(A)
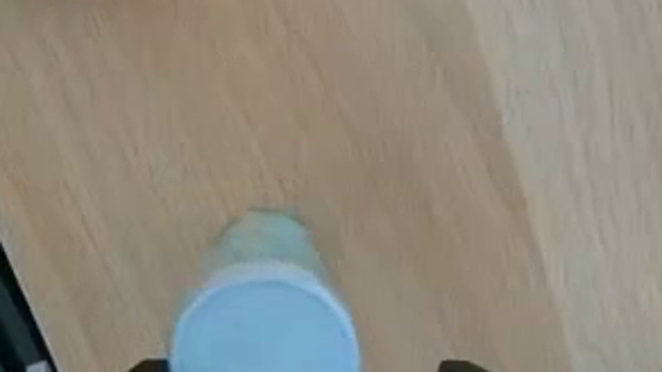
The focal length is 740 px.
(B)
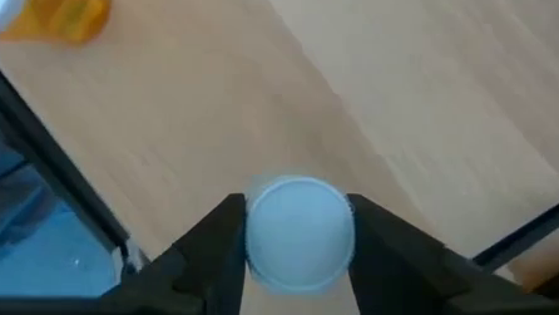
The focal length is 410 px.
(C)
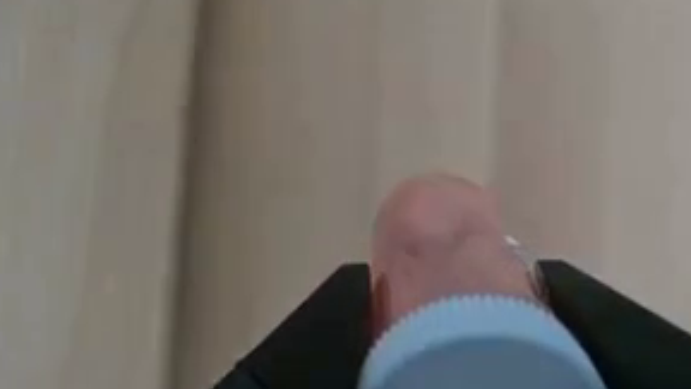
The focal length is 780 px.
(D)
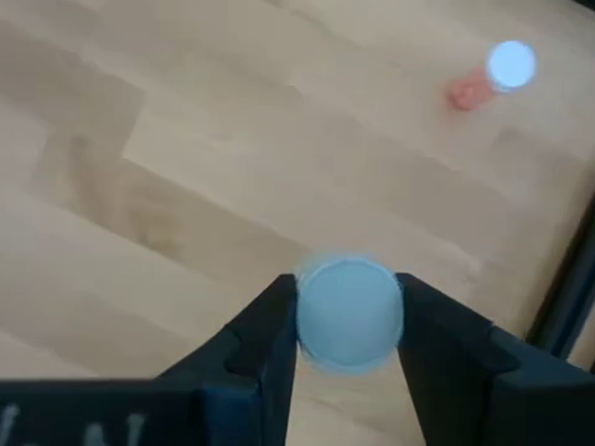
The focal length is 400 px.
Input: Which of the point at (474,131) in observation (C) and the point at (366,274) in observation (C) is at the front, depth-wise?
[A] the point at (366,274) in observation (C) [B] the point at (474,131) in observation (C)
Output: [A]
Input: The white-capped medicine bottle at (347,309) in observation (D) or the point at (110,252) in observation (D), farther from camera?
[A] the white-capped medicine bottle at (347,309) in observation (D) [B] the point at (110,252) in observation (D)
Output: [B]
